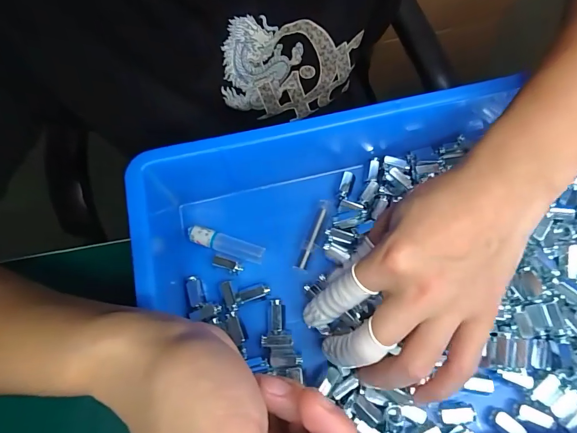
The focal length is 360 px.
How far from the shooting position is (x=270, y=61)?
11.59 inches

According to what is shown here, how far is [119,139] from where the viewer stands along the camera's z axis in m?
0.266

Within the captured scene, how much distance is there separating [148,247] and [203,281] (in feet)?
0.190

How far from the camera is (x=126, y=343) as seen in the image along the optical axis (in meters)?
0.141

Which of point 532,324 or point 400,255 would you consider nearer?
point 400,255

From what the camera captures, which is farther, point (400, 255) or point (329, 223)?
point (329, 223)

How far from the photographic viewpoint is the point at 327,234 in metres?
0.266

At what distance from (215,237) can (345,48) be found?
19.4cm

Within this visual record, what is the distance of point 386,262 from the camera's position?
0.610 ft

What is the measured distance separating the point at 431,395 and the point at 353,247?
10.5 cm

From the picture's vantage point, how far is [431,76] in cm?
49.8

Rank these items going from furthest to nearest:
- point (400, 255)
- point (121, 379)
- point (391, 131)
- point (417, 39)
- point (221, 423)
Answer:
point (417, 39) > point (391, 131) > point (400, 255) > point (121, 379) > point (221, 423)

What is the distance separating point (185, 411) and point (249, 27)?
0.249 metres

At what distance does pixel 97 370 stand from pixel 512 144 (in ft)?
0.721

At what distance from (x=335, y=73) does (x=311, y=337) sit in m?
0.232

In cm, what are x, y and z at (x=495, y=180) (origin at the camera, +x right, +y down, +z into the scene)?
(11.1, -1.9, 18.7)

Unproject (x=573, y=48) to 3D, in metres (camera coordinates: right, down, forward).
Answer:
(0.155, -0.091, 0.187)

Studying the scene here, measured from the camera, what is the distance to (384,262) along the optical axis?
18.6 cm

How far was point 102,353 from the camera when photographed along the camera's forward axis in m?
0.143

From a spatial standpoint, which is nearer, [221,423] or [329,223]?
[221,423]

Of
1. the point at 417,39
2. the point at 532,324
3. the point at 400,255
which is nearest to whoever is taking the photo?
the point at 400,255

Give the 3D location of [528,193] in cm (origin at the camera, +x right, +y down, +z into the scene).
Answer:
(12.7, -1.2, 18.4)

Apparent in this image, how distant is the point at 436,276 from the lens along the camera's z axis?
0.581ft
